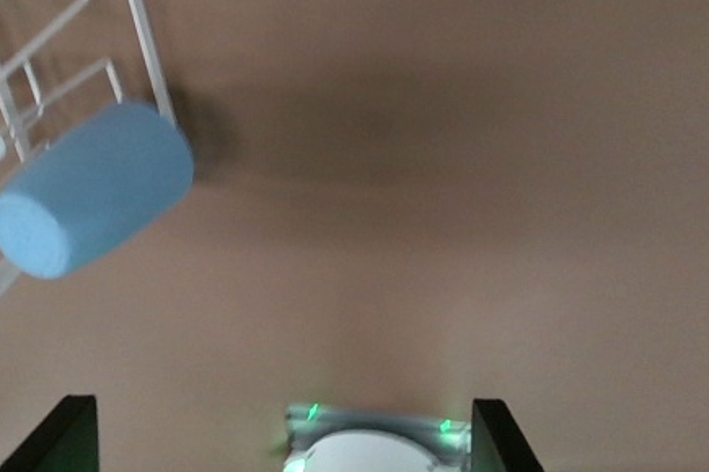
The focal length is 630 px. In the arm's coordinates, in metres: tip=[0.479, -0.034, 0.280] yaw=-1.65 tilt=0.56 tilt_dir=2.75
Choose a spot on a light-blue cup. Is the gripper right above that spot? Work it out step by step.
Light-blue cup: pixel (118, 170)
Spot straight below the gripper: (391, 12)
Gap right in the image: about -0.147 m
Gap up in the image: about -0.064 m
Image right, in the arm's axes = (cos(yaw), sin(yaw)) = (cos(-1.65), sin(-1.65)) = (-0.079, -0.997)
Image up, in the arm's axes = (-sin(yaw), cos(yaw)) = (0.997, -0.079)
Move = gap right * image right + gap up * image up = -0.147 * (-0.079, -0.997) + (-0.064) * (0.997, -0.079) = (-0.052, 0.152) m
Target = tip + move = (0.479, -0.034) + (-0.052, 0.152) = (0.427, 0.118) m
Distance to move = sqrt((-0.052)^2 + 0.152^2) = 0.161 m
Lined up (within 0.02 m)? 0.161 >= 0.02, so no
